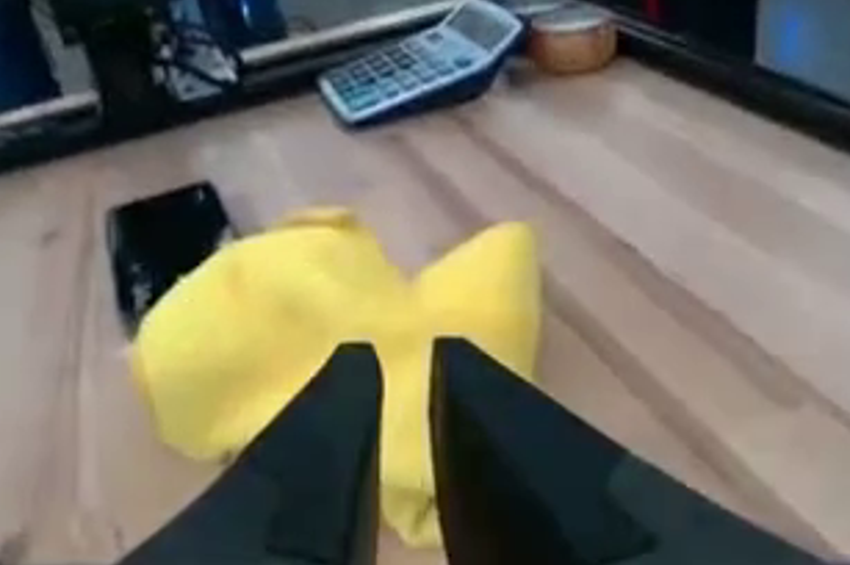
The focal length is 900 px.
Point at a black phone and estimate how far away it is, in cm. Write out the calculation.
Location: (170, 228)
Endpoints: (114, 271), (234, 236)
Apparent size = sqrt((234 - 114)^2 + (271 - 236)^2) = 125 px
Actual size: about 7.0 cm
Distance = focal length * actual size / apparent size = 900 * 7.0 / 125 = 50.4 cm
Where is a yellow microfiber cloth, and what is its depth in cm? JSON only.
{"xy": [297, 289], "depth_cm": 33.4}
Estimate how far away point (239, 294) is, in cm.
33.9
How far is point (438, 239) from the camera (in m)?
0.470
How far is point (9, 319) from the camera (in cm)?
48.4
